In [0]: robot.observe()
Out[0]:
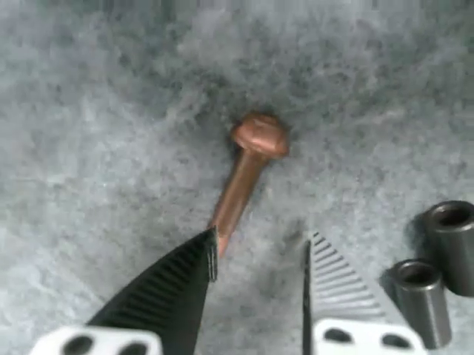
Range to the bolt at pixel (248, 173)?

Estimated at 125 mm.

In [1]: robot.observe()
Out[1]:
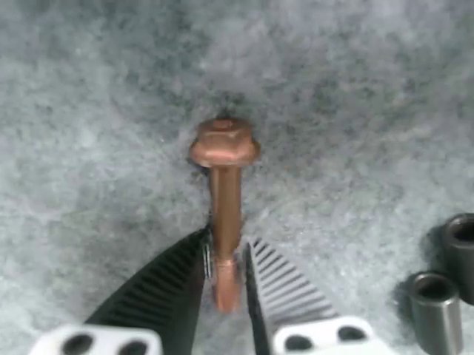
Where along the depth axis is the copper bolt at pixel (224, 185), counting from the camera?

106 mm or so.

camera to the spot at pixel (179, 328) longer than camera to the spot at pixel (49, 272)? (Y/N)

N.

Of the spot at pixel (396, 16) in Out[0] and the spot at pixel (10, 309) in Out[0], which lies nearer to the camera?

The spot at pixel (396, 16) in Out[0] is closest.

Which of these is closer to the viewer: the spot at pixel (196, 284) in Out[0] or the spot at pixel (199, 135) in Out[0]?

The spot at pixel (196, 284) in Out[0] is closest.

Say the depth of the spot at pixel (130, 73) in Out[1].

I'd estimate 95 mm.

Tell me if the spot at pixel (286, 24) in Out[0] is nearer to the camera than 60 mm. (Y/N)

N.

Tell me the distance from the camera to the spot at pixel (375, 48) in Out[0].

That's 111 mm.

